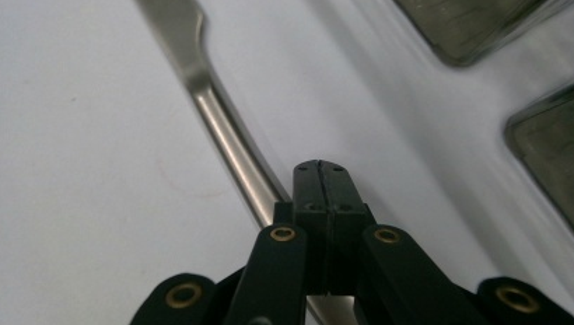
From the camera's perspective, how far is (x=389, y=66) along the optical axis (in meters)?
0.122

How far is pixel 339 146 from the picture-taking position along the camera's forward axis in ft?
0.385

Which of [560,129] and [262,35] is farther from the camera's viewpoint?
[262,35]

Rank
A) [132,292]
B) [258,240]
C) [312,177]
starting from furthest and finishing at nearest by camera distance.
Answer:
[132,292], [312,177], [258,240]

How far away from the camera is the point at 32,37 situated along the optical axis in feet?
0.431

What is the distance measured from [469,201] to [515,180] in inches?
0.76

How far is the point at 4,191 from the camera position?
119mm

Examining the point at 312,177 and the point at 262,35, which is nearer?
the point at 312,177

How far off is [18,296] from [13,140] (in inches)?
2.38

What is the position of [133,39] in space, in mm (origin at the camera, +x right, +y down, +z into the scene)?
(-65, -52, 129)

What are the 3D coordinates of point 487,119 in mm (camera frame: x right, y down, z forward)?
(78, -17, 117)

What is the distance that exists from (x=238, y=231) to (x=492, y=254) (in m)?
0.092

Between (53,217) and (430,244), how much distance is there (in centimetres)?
14.2

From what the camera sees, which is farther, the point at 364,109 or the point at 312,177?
the point at 364,109

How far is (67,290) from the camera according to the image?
0.366 feet

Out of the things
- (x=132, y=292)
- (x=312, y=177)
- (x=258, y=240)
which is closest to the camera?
(x=258, y=240)

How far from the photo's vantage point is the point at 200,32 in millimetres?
128

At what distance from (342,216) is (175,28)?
10.8cm

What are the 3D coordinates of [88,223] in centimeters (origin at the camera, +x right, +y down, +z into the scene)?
(-7.6, 2.3, 11.6)

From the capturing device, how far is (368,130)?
11.8 cm

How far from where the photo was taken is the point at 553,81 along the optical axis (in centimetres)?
11.9

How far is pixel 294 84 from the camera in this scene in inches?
4.82

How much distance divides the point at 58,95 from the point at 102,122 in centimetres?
2.4
